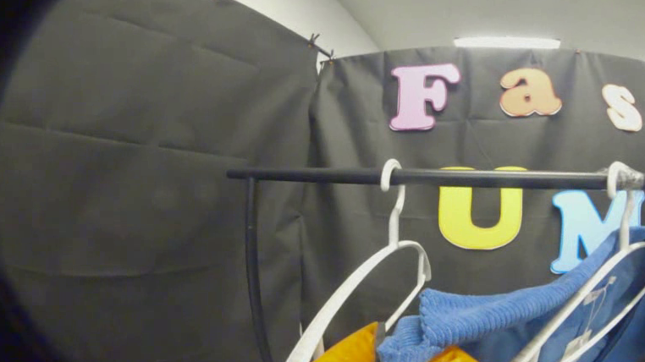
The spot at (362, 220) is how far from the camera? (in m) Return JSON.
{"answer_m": 0.991}

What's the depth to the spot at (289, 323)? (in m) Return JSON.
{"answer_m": 0.974}

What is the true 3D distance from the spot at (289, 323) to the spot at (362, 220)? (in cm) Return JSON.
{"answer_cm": 58.7}

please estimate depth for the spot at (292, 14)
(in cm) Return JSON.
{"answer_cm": 134.4}

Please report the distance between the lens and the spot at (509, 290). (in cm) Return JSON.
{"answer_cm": 69.8}

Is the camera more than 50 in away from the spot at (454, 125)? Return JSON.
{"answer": false}

